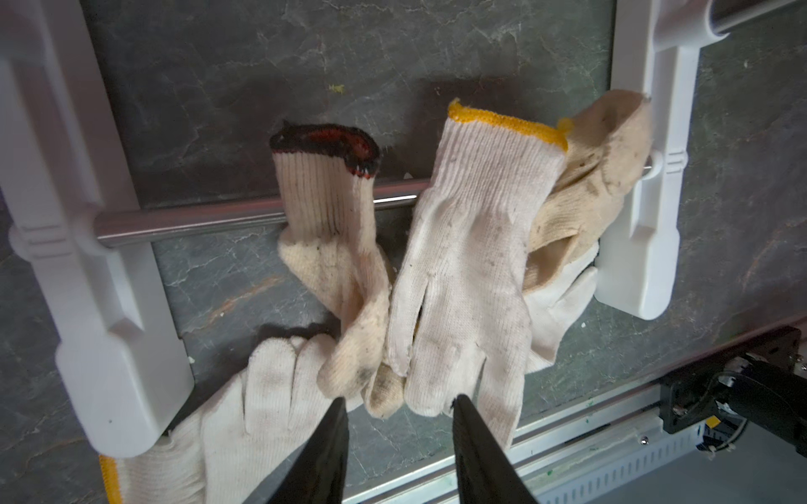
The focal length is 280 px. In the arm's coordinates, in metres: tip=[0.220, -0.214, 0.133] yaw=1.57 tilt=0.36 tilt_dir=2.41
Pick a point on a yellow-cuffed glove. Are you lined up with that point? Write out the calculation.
Yellow-cuffed glove: at (472, 245)
Going straight down, the gripper lands at: (374, 330)
Offset right in the image: about 0.059 m
Offset up in the image: about 0.038 m
Image right, in the arm's axes = (cos(yaw), sin(yaw)) = (cos(1.57), sin(1.57)) = (0.001, 1.000)
Image up, in the arm's axes = (-sin(yaw), cos(yaw)) = (-1.000, 0.001)
Move = offset right * image right + offset up * image up = 0.059 * (0.001, 1.000) + 0.038 * (-1.000, 0.001) = (-0.038, 0.059) m
Goal = tip + move = (0.220, -0.214) + (-0.038, 0.059) = (0.182, -0.155) m
Length of the move = sqrt((-0.038)^2 + 0.059^2) = 0.070 m
Lined up (within 0.02 m)? 0.070 >= 0.02, so no
